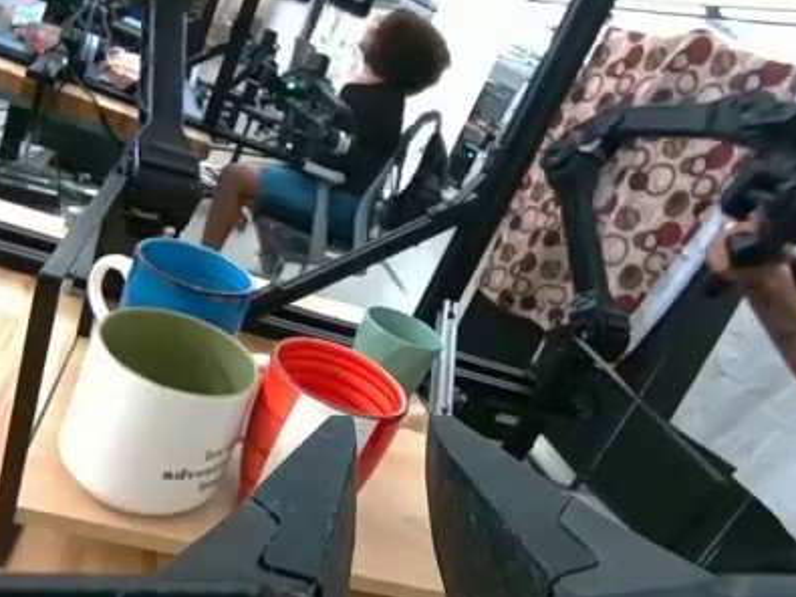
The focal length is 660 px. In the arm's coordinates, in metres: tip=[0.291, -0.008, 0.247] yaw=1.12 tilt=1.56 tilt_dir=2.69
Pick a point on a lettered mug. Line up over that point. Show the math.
Lettered mug: pixel (162, 400)
Where the gripper would land: below the image
Gap right in the image ≈ -0.061 m
Gap up in the image ≈ 0.208 m
Image right, in the arm's axes = (cos(yaw), sin(yaw)) = (cos(1.12), sin(1.12)) = (0.436, 0.900)
Image up, in the arm's axes = (-sin(yaw), cos(yaw)) = (-0.900, 0.436)
Move = gap right × image right + gap up × image up = -0.061 × (0.436, 0.900) + 0.208 × (-0.900, 0.436) = (-0.214, 0.036) m
New position = tip + move = (0.291, -0.008) + (-0.214, 0.036) = (0.077, 0.028) m
Distance to move = √((-0.214)² + 0.036²) = 0.217 m
Lined up before moving (within 0.02 m)? 0.217 ≥ 0.02, so no
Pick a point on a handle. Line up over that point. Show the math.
Handle: pixel (113, 263)
Where the gripper would land: below the image
Gap right in the image ≈ -0.141 m
Gap up in the image ≈ 0.366 m
Image right, in the arm's axes = (cos(yaw), sin(yaw)) = (cos(1.12), sin(1.12)) = (0.436, 0.900)
Image up, in the arm's axes = (-sin(yaw), cos(yaw)) = (-0.900, 0.436)
Move = gap right × image right + gap up × image up = -0.141 × (0.436, 0.900) + 0.366 × (-0.900, 0.436) = (-0.391, 0.033) m
New position = tip + move = (0.291, -0.008) + (-0.391, 0.033) = (-0.100, 0.025) m
Distance to move = √((-0.391)² + 0.033²) = 0.392 m
Lined up before moving (within 0.02 m)? 0.392 ≥ 0.02, so no
